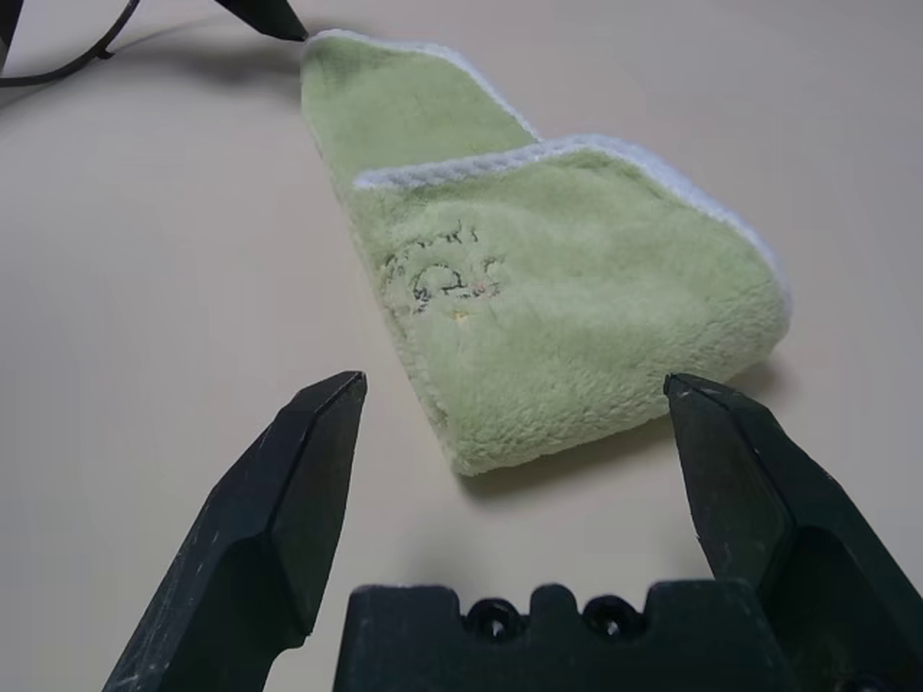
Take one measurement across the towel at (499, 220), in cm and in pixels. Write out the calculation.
Physical size ≈ 10.4 cm
Edge pixels: (368, 273), (658, 158)
Size in the image = √((658 − 368)² + (273 − 158)²) = 312 px
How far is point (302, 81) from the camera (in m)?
0.36
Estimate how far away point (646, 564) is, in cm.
16.1
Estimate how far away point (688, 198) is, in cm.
17.4
